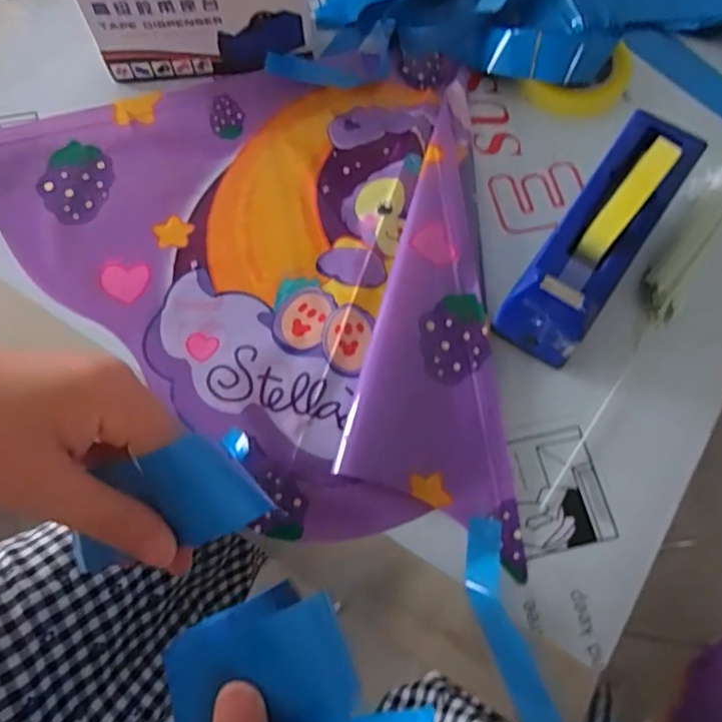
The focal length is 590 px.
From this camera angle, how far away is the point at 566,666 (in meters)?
0.43

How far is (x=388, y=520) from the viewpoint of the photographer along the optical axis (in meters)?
0.47

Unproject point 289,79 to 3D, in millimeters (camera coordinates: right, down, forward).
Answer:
(-73, -287, 608)

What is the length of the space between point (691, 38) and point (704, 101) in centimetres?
8.9

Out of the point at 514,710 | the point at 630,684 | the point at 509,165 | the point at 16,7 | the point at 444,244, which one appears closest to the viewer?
the point at 514,710

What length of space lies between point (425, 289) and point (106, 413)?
0.35 metres

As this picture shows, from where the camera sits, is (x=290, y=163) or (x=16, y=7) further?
(x=16, y=7)

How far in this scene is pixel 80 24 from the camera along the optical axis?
1.32 m

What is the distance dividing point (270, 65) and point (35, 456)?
1.696ft

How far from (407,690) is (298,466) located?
221 mm

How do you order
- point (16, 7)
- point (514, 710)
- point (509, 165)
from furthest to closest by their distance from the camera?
point (16, 7) > point (509, 165) > point (514, 710)

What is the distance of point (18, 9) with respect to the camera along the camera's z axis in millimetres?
1321

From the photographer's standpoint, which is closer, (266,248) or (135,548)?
(135,548)

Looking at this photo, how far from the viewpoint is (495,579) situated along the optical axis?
1.470 ft

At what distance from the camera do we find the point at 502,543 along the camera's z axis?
18.15 inches

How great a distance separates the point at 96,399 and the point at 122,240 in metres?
0.39

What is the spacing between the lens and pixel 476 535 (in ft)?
1.51

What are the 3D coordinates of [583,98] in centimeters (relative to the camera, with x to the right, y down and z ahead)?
(22.5, -26.5, 60.3)

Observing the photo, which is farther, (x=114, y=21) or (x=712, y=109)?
(x=712, y=109)

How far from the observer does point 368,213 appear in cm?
56.9

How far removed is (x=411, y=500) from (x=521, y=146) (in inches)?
14.70

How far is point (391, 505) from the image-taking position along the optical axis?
18.45 inches

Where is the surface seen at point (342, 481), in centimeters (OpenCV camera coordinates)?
(-1.5, 9.7, 47.4)
